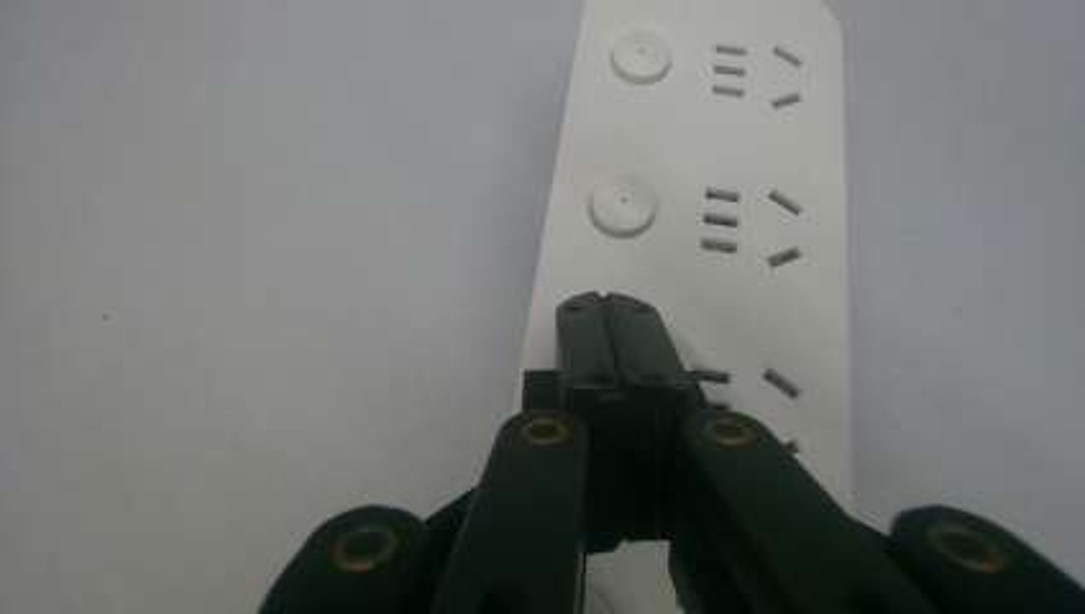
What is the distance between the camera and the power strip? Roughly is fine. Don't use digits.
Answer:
twelve centimetres
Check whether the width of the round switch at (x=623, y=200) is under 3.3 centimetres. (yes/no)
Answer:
yes
